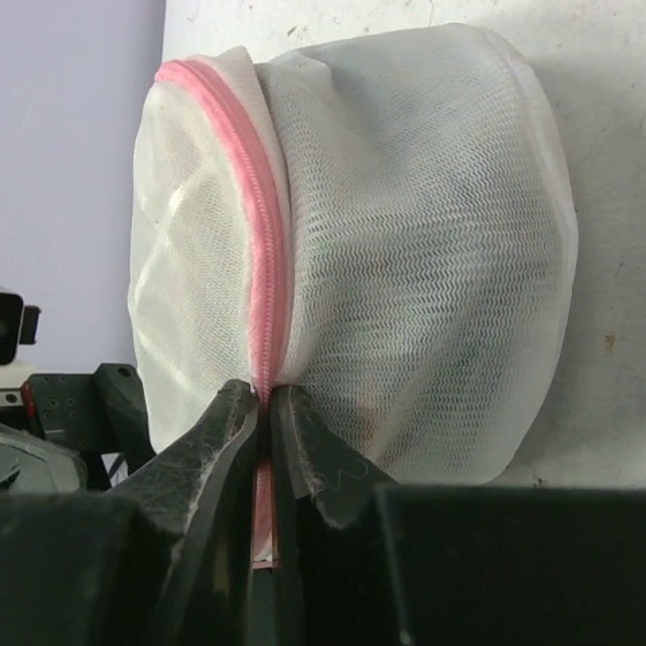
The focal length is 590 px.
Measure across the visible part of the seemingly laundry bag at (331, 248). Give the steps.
Real span ≈ 12.7 cm
Edges: (132, 241), (575, 258)
Span in pixels = √((575 − 132)² + (258 − 241)²) = 443 px
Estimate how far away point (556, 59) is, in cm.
19.4
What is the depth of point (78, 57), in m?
0.746
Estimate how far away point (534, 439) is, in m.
0.192
